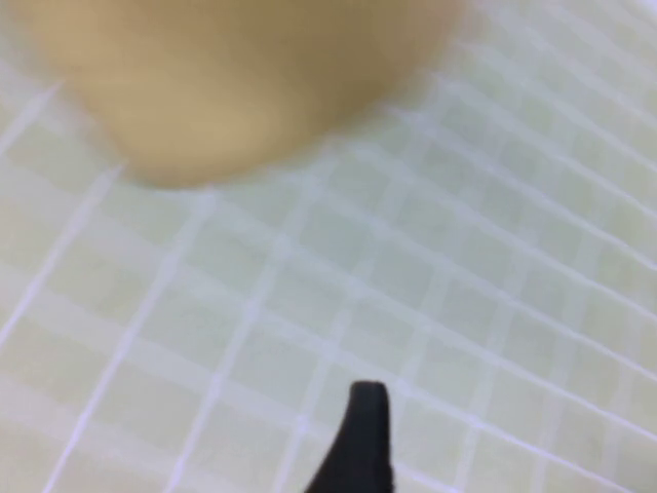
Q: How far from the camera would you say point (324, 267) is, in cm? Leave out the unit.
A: 31.3
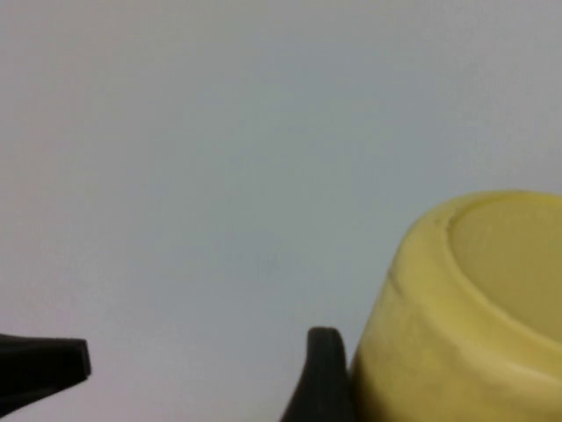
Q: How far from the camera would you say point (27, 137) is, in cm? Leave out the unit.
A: 35.9
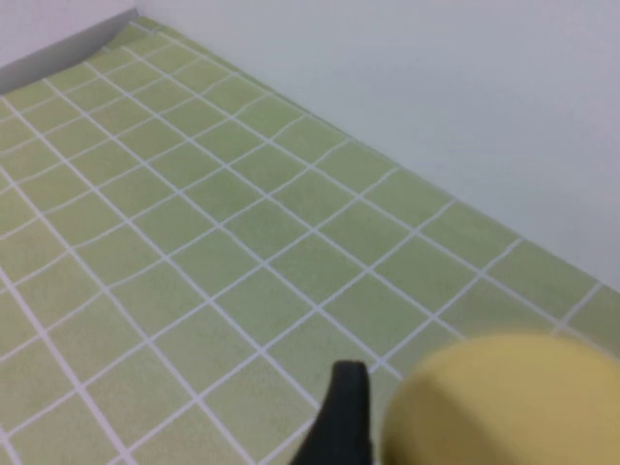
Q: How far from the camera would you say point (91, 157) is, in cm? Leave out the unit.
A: 45.4
